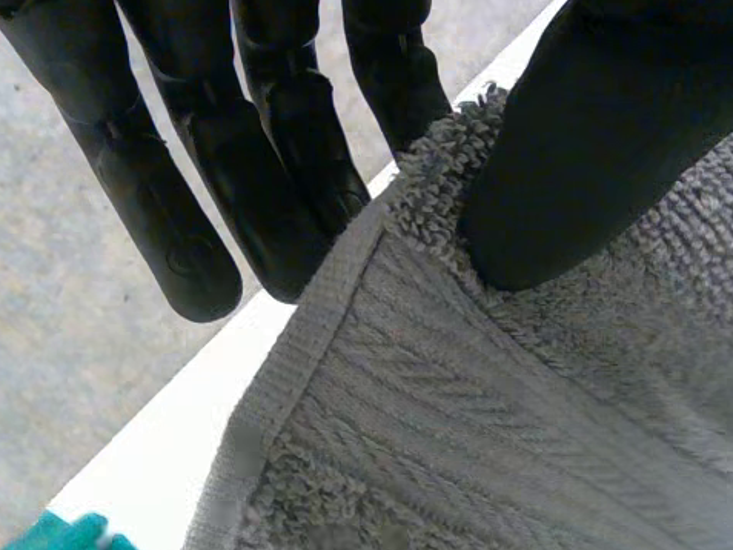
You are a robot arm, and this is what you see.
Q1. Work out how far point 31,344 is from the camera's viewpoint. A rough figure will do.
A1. 61 cm

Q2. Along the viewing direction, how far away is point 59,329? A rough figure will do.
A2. 62 cm

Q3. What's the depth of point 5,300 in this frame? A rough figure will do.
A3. 59 cm

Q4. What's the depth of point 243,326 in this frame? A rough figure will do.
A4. 65 cm

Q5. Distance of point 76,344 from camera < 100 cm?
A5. yes

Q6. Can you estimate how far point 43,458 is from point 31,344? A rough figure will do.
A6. 12 cm

